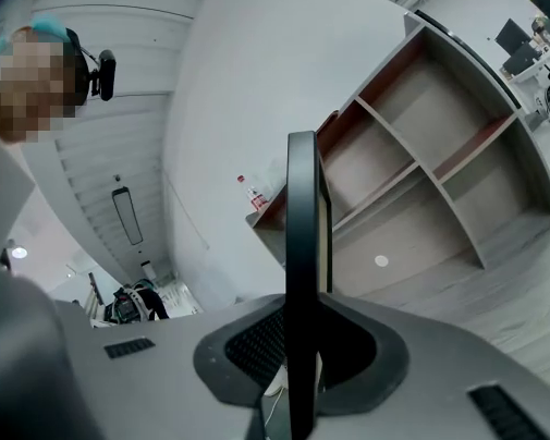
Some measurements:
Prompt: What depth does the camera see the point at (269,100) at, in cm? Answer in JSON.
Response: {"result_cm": 58.8}

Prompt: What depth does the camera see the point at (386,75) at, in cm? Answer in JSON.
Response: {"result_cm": 26.4}

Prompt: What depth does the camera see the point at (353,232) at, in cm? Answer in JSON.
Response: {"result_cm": 57.6}

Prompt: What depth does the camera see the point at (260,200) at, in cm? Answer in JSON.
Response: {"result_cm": 74.8}

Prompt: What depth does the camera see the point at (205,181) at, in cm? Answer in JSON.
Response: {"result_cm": 114.5}

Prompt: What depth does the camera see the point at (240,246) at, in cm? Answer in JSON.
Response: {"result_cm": 113.6}

